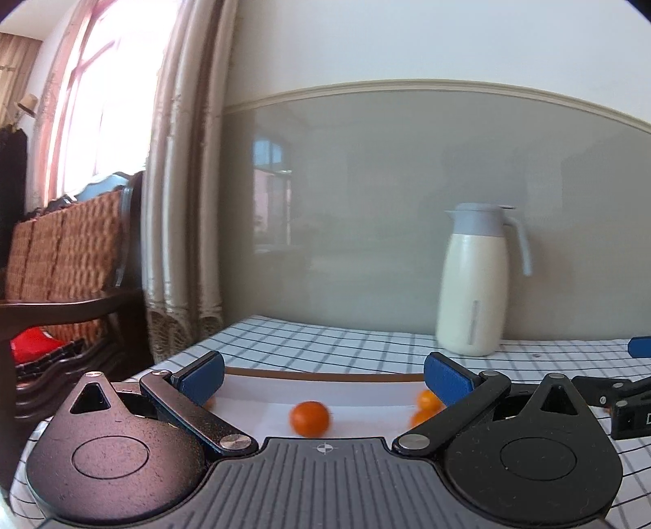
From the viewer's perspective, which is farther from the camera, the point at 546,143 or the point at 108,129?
the point at 108,129

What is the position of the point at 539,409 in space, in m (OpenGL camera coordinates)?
(0.060, -0.036, -0.064)

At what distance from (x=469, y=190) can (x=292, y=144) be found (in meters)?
0.410

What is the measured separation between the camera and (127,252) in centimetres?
68.2

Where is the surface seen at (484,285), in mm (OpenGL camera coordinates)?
(270, -8, -467)

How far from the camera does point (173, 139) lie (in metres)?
0.586

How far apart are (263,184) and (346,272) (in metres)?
0.291

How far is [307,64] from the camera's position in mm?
626

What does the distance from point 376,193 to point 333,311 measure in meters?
0.275

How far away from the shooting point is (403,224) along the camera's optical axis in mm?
612

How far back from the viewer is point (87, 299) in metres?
0.541

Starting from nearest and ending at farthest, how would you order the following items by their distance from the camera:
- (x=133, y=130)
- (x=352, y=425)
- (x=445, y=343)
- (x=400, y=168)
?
(x=352, y=425)
(x=445, y=343)
(x=400, y=168)
(x=133, y=130)

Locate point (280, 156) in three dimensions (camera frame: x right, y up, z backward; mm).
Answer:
(-105, 294, -674)

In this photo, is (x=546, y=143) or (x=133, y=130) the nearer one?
(x=546, y=143)

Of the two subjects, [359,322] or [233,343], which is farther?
[359,322]

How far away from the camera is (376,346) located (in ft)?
1.813

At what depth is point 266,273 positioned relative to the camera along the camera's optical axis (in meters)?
0.723

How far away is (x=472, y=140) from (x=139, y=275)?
87.0 cm

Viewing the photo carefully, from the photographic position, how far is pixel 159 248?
0.632 m

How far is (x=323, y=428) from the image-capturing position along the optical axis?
0.283 meters

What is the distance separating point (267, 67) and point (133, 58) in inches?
37.46

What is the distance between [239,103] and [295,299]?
1.763ft

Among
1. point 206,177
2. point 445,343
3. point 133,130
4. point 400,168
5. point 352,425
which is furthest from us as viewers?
point 133,130
